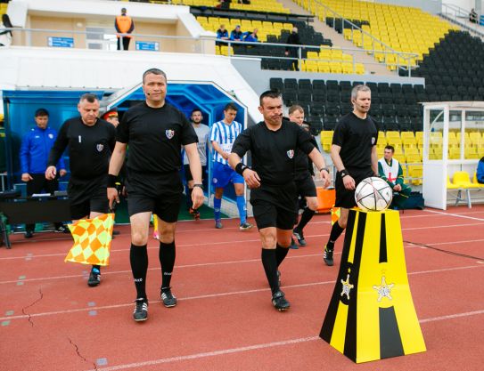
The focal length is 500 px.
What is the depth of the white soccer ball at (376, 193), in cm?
363.7
